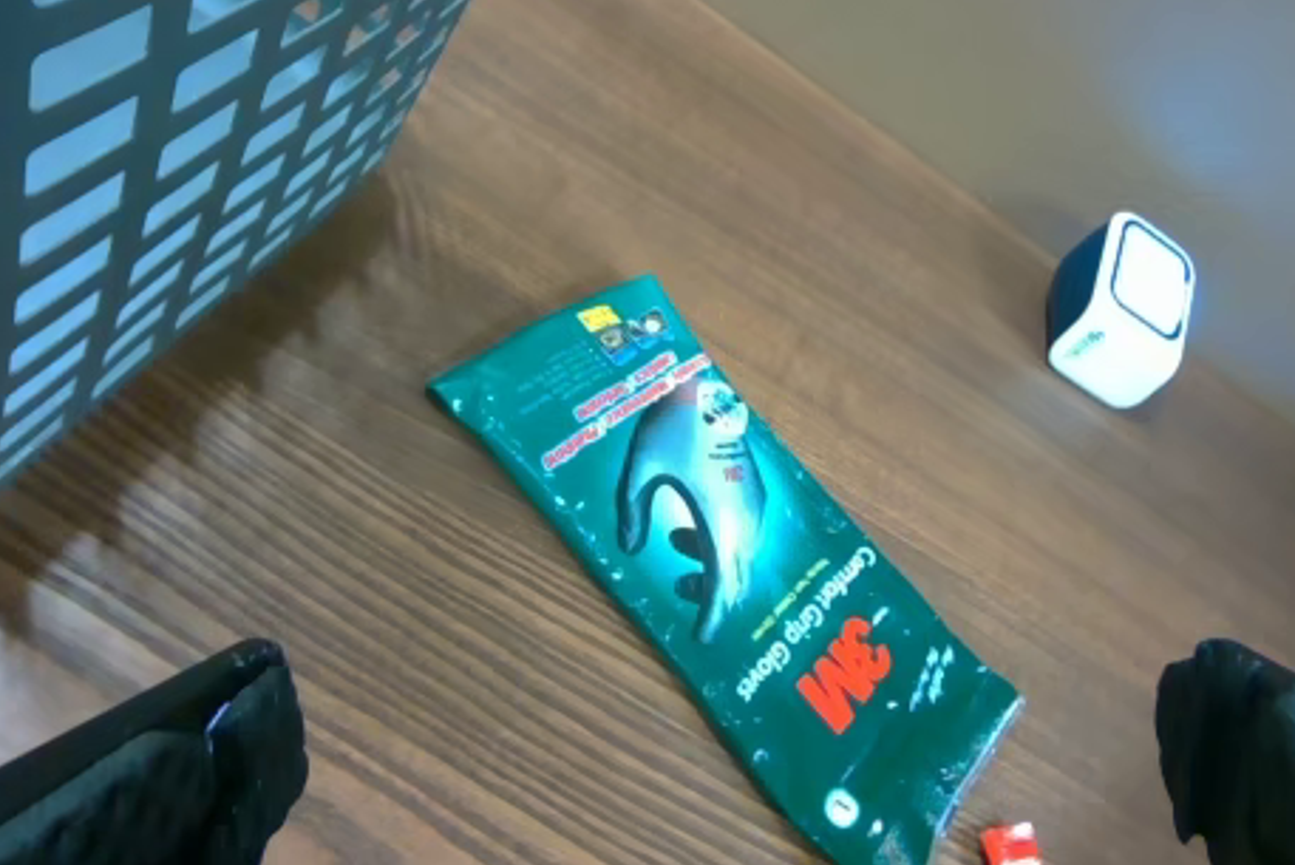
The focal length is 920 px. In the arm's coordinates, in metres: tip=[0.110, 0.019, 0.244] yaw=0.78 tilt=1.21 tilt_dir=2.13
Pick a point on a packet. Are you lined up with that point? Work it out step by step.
Packet: at (860, 710)
Going straight down, the gripper lands: below the image
Gap right in the image ≈ 0.209 m
Gap up in the image ≈ 0.107 m
Image right, in the arm's axes = (cos(yaw), sin(yaw)) = (cos(0.78), sin(0.78)) = (0.711, 0.703)
Image up, in the arm's axes = (-sin(yaw), cos(yaw)) = (-0.703, 0.711)
Move = gap right * image right + gap up * image up = 0.209 * (0.711, 0.703) + 0.107 * (-0.703, 0.711) = (0.073, 0.223) m
Target = tip + move = (0.110, 0.019) + (0.073, 0.223) = (0.183, 0.242) m
Length of the move = sqrt(0.073^2 + 0.223^2) = 0.235 m
Lined up (within 0.02 m)? 0.235 >= 0.02, so no
